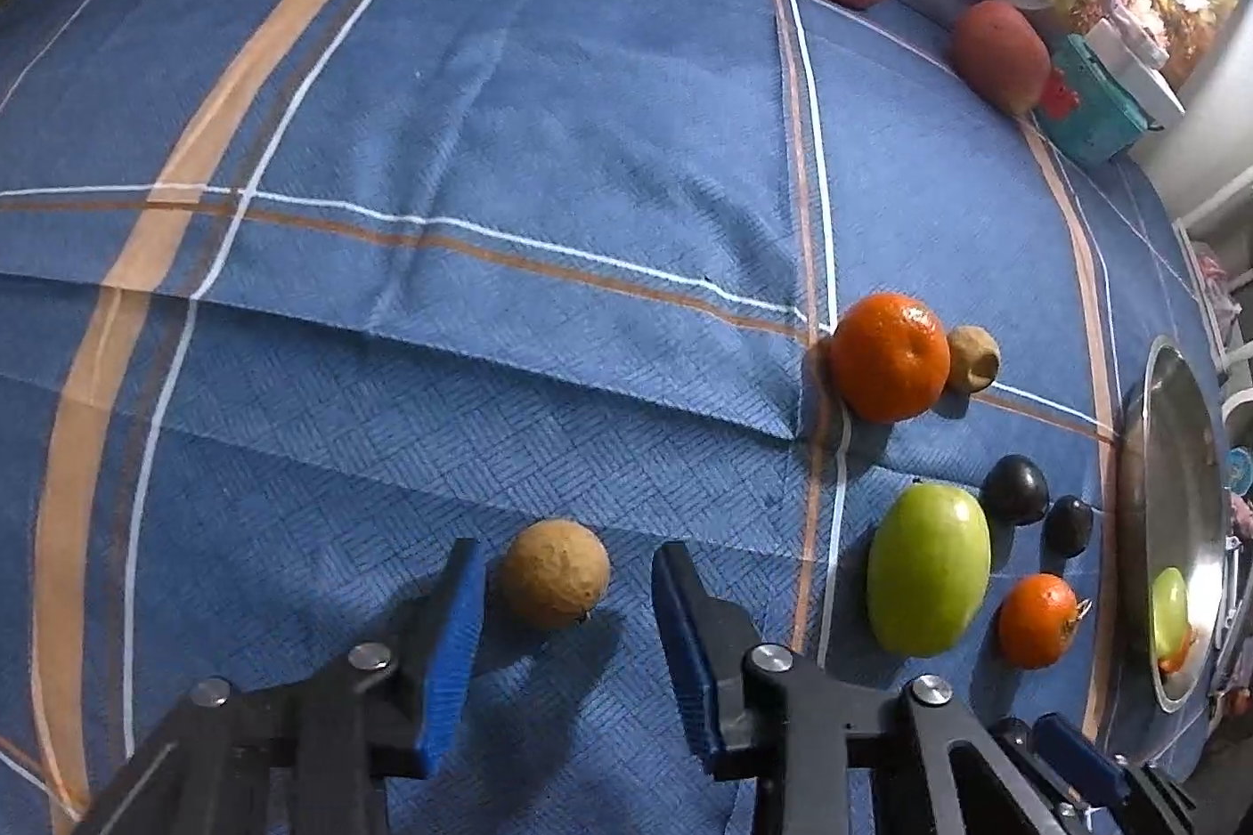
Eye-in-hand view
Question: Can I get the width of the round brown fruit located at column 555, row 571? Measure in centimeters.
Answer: 2.3 cm

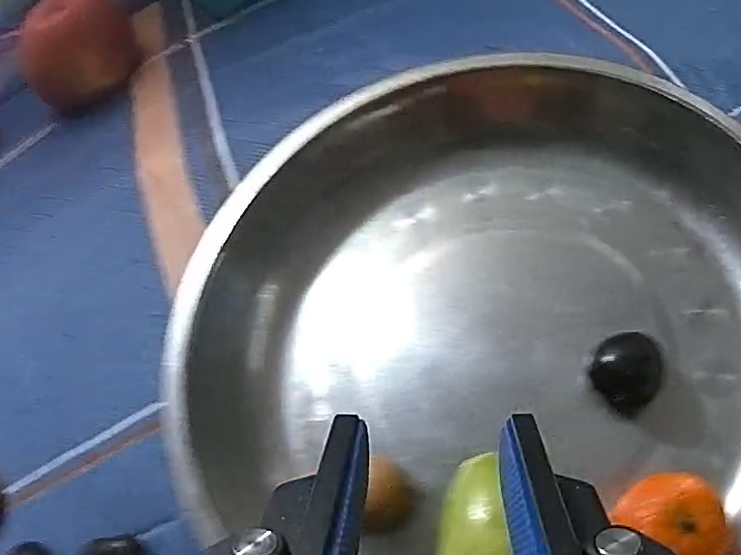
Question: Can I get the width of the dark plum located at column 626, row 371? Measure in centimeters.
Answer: 2.5 cm

